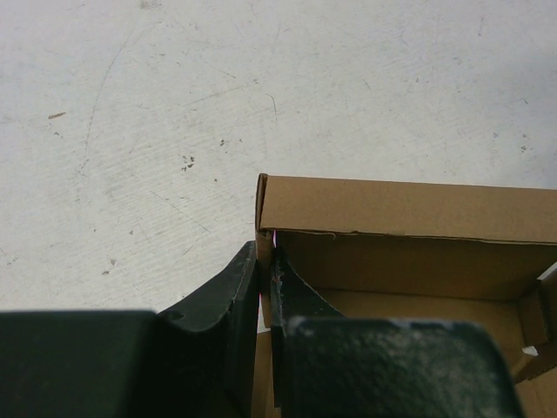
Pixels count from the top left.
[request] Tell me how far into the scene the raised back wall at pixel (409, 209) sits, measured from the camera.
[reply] I'd estimate 0.114 meters.
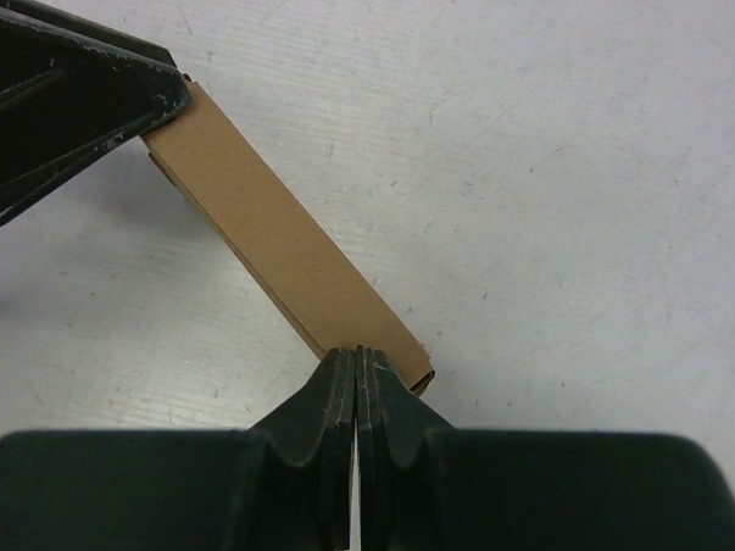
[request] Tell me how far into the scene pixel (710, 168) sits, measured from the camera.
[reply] I'd estimate 0.250 meters.
